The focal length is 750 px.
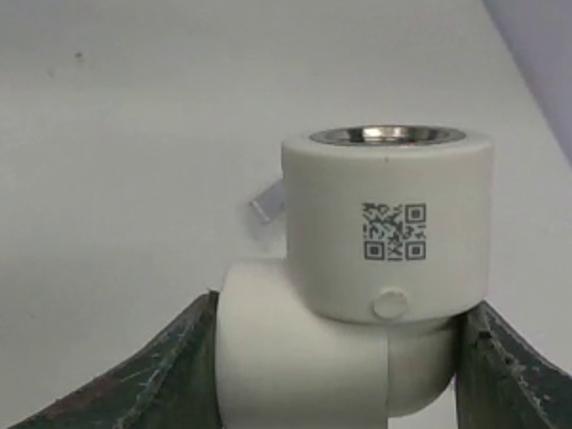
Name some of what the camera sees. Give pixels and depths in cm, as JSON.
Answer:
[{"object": "elbow", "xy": [365, 276], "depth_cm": 12.0}]

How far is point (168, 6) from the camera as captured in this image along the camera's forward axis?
1.688 ft

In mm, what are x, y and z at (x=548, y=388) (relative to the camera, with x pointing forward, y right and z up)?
(95, 35, -23)

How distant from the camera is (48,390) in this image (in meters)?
0.340

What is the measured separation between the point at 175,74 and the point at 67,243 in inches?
5.89

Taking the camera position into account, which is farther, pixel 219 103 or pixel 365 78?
pixel 365 78

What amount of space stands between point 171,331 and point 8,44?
0.347 meters

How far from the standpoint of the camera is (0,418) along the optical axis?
1.062 feet

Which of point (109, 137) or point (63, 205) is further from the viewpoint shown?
point (109, 137)

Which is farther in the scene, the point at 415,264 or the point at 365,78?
the point at 365,78

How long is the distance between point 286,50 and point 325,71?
1.42 inches

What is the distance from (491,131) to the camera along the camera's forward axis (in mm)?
665

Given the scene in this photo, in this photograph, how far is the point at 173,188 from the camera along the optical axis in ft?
1.428

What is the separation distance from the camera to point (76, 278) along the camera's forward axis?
0.375m

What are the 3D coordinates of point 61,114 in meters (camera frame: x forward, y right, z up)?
(0.420, -0.121, 0.054)

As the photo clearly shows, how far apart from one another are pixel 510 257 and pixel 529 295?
0.034 m

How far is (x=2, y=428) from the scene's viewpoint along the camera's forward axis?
0.322 meters

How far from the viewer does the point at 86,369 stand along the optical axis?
13.90 inches
